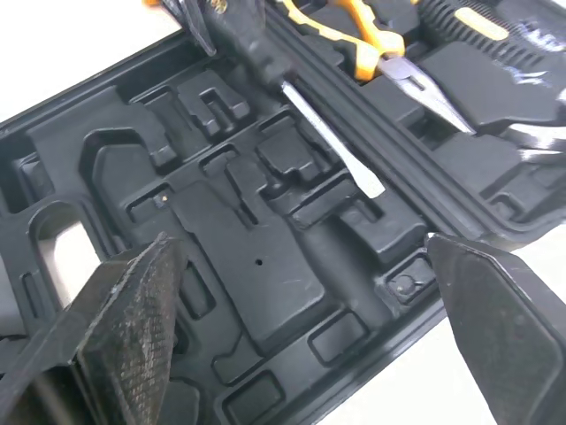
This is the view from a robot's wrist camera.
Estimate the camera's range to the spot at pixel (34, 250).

16.9 cm

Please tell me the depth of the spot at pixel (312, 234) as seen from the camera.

17.8 cm

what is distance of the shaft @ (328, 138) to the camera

18.7 cm

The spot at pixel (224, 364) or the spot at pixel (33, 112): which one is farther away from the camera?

The spot at pixel (33, 112)

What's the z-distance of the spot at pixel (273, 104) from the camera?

20.5 cm

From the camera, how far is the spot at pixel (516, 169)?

17.6 cm

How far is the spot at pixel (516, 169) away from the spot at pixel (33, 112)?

27.7 cm

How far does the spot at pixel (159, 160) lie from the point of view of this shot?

19.7 cm

